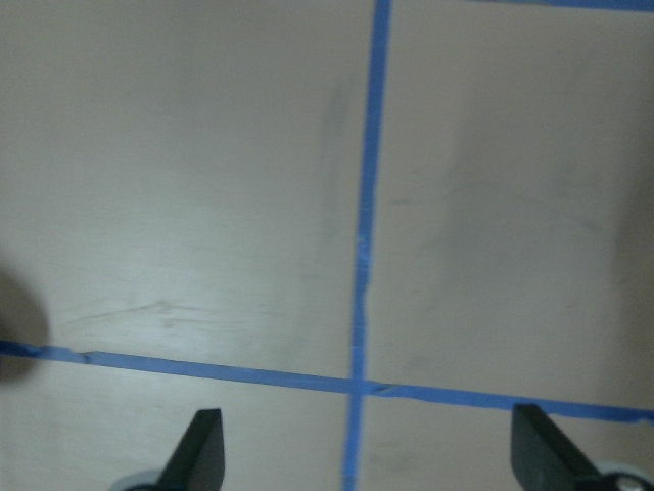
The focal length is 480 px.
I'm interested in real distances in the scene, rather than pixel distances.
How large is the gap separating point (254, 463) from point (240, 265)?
135 millimetres

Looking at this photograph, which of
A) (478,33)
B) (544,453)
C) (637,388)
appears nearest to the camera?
(544,453)

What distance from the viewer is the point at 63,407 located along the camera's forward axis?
0.325 m

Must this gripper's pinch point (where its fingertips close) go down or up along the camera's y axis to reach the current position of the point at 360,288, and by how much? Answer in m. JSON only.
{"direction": "up", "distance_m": 0.031}

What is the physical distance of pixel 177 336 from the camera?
309 mm

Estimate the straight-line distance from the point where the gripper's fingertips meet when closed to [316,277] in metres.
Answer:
0.140

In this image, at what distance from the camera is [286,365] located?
305 mm

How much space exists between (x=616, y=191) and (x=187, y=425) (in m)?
0.303

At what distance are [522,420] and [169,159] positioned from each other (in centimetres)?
24.1

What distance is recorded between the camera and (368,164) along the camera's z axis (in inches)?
11.03

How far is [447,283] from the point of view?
287 mm

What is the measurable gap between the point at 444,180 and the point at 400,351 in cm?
10.8

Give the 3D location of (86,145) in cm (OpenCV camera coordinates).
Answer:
(-15.1, -6.2, 29.5)

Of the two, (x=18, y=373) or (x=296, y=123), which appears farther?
(x=18, y=373)

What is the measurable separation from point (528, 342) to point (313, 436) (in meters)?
0.149

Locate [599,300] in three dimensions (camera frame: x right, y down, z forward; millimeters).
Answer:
(159, 32, 280)

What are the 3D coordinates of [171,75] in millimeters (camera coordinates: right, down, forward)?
(-94, -101, 283)

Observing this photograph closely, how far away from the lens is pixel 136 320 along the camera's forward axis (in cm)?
31.0

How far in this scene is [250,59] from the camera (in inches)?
10.92

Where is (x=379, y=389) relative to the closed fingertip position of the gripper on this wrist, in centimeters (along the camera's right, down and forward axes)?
(2.0, 3.3, 14.1)

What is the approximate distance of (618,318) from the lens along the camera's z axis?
280mm

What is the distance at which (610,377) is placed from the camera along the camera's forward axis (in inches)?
11.26

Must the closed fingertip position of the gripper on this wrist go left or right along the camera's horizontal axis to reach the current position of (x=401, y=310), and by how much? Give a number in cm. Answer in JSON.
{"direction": "right", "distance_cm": 3.2}

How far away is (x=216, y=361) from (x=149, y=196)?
0.371ft

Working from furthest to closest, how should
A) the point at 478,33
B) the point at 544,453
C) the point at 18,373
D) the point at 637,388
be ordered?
the point at 18,373, the point at 637,388, the point at 478,33, the point at 544,453

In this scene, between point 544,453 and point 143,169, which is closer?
point 544,453
